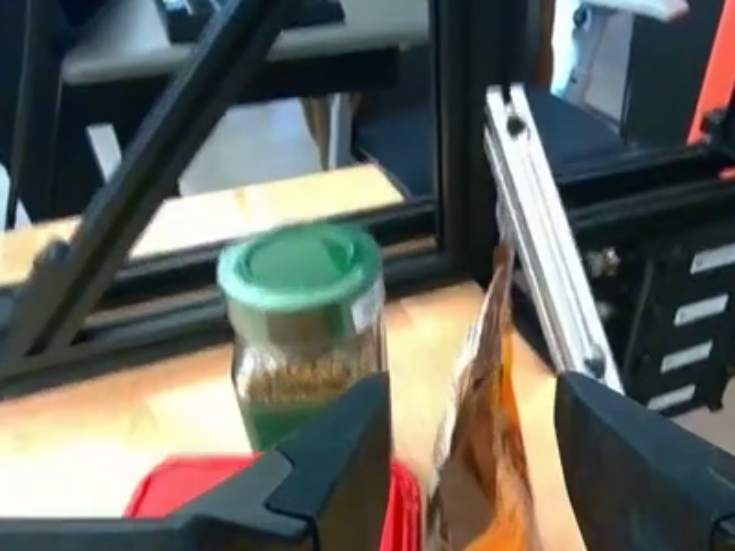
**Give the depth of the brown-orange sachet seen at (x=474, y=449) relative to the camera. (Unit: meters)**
0.129 m.

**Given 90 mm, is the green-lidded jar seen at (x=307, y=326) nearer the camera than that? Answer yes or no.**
No.

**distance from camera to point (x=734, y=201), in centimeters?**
36.5 cm.

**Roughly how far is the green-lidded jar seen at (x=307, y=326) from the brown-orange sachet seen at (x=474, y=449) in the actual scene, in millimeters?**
53 mm.

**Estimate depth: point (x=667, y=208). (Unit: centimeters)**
35.4 cm.

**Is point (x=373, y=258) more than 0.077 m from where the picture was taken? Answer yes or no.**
Yes.

